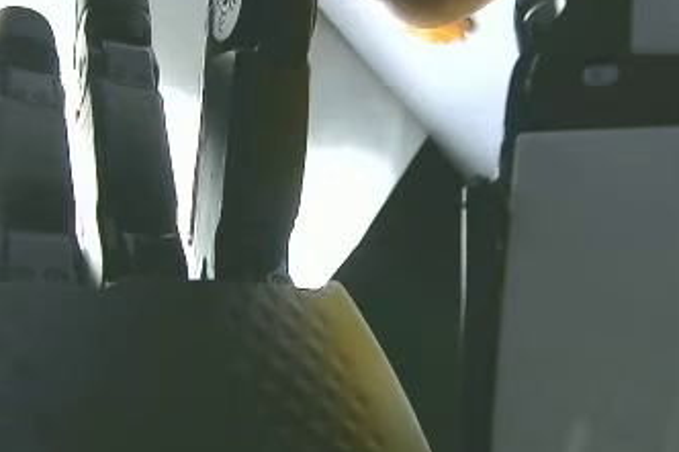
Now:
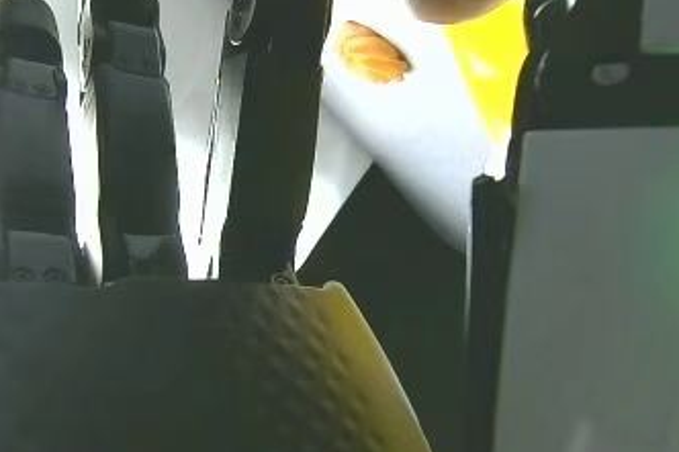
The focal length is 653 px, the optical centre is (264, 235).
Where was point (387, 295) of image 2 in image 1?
[444, 273]
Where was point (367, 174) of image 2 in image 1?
[421, 149]
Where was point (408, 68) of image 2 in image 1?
[470, 27]
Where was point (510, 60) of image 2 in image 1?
out of view
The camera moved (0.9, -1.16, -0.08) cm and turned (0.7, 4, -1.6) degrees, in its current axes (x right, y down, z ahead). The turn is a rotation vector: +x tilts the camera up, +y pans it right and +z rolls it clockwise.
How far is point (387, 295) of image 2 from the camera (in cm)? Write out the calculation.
In image 1: (444, 273)
Lens distortion: small
Corrected for the turn = (444, 273) rotated by (-0.7, -4, 1.6) degrees = (395, 285)
Disparity in y = 285 - 295 = -10 px
Pixels from centre = 285 - 235 = 50 px
Depth = (focal length · move down - pixels from centre · move ahead) / disparity = (653 · (-1.16) - 50 · (-0.08)) / (-10) = (-757.48 - (-4)) / (-10) = -753.48 / (-10) = 75.3 cm
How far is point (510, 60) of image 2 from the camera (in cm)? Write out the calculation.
In image 1: out of view, so can't triangulate
Depth by eye ≈ 17.8 cm
